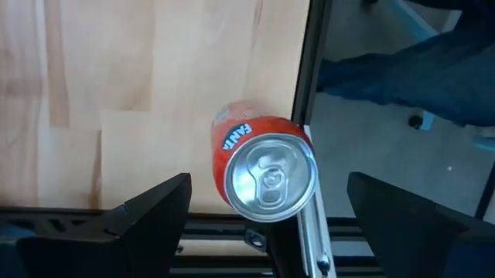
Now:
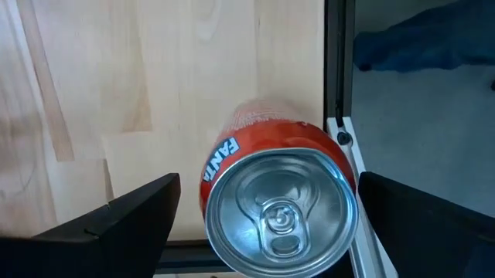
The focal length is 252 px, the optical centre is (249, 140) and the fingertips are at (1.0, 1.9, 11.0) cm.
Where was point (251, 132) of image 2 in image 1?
[260, 121]
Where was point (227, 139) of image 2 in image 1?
[241, 124]
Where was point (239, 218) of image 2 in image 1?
[246, 176]
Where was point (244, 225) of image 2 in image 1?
[248, 181]
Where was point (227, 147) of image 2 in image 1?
[242, 129]
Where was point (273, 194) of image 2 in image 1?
[269, 162]
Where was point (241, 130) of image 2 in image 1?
[252, 120]
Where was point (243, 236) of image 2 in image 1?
[245, 190]
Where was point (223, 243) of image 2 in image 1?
[232, 194]
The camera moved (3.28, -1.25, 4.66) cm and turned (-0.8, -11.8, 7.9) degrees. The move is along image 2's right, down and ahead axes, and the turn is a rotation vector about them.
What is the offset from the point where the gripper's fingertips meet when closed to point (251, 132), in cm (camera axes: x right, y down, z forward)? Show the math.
In image 1: (260, 121)
Lens distortion: small
Without the rotation = (260, 121) rotated by (0.8, 11.8, -7.9) degrees = (310, 112)
Shift in x = 310 - 251 = 59 px
Pixels from centre = 310 - 249 = 61 px
Depth = (focal length * move right - pixels from centre * move ahead) / shift = (252 * 3.28 - 61 * 4.66) / 59 = (826.56 - 284.26) / 59 = 542.3 / 59 = 9.2 cm
Right of the camera = (x - centre x) * depth / focal length = (251 - 249) * 9.2 / 252 = 0.1 cm
Down from the camera = (y - centre y) * depth / focal length = (132 - 140) * 9.2 / 252 = -0.3 cm
From the fingertips = (right, down, depth) - fingertips = (0.1, -0.3, 9.2) - (1.0, 1.9, 11.0) = (-0.9, -2.2, -1.8) cm
Is that point where the fingertips would close? no
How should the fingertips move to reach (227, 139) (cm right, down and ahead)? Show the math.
In image 1: (241, 124)
Lens distortion: small
Without the rotation = (241, 124) rotated by (0.8, 11.8, -7.9) degrees = (291, 118)
Shift in x = 291 - 227 = 64 px
Pixels from centre = 291 - 249 = 42 px
Depth = (focal length * move right - pixels from centre * move ahead) / shift = (252 * 3.28 - 42 * 4.66) / 64 = (826.56 - 195.72) / 64 = 630.84 / 64 = 9.9 cm
Right of the camera = (x - centre x) * depth / focal length = (227 - 249) * 9.9 / 252 = -0.9 cm
Down from the camera = (y - centre y) * depth / focal length = (139 - 140) * 9.9 / 252 = 0.0 cm
From the fingertips = (right, down, depth) - fingertips = (-0.9, 0.0, 9.9) - (1.0, 1.9, 11.0) = (-1.9, -1.9, -1.1) cm
Is that point where the fingertips would close? no
